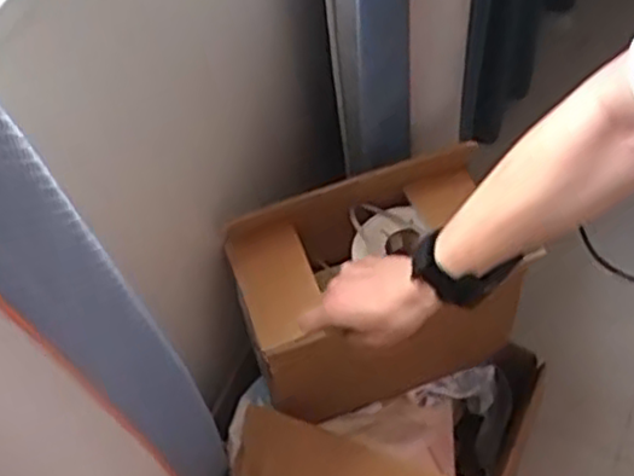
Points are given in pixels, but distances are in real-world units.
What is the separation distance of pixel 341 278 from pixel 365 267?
0.88 inches

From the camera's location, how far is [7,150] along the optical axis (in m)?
0.29

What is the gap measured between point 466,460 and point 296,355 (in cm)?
40.4

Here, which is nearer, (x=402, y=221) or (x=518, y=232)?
(x=518, y=232)

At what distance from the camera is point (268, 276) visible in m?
0.82

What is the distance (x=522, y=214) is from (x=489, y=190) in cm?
3.5

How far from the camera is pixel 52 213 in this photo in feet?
1.09

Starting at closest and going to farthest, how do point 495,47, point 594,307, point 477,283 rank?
point 477,283, point 495,47, point 594,307

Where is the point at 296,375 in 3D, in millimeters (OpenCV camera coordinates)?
(-19, 126, 762)

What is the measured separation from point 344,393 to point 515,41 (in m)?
0.60

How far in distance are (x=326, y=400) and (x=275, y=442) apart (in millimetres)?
73

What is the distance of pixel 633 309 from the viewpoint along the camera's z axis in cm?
123.1

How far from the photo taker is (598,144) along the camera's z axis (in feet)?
1.68

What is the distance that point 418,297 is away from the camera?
65.1cm

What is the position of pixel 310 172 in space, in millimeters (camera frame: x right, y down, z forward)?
(-7, -75, 938)

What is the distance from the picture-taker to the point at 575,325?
1215 millimetres

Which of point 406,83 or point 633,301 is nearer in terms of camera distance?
point 406,83

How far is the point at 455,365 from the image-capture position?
938 millimetres

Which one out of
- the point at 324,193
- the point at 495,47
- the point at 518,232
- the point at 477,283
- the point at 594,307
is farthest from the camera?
the point at 594,307

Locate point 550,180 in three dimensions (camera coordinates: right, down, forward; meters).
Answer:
(0.154, -0.038, 0.542)

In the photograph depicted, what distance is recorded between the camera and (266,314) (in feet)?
2.66

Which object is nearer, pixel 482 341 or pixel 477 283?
pixel 477 283

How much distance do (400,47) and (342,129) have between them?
196 millimetres
